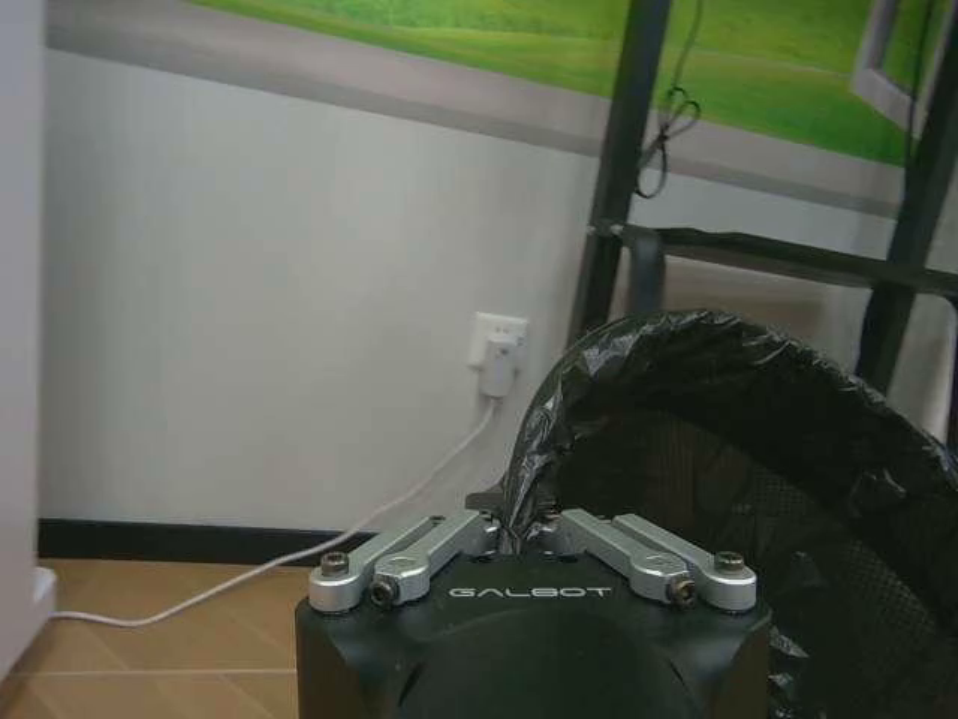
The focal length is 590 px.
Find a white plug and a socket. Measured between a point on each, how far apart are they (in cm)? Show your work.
White plug: at (500, 363), depth ≈ 89.7 cm
Socket: at (487, 325), depth ≈ 91.0 cm
Difference across the image ≈ 6.1 cm
Depth difference = 91.0 − 89.7 = 1.3 cm
Distance = √(difference across the image² + depth difference²) = √(6.1² + 1.3²) = 6.2 cm
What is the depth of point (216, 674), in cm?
69.0
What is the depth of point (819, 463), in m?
0.274
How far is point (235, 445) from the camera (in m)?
0.878
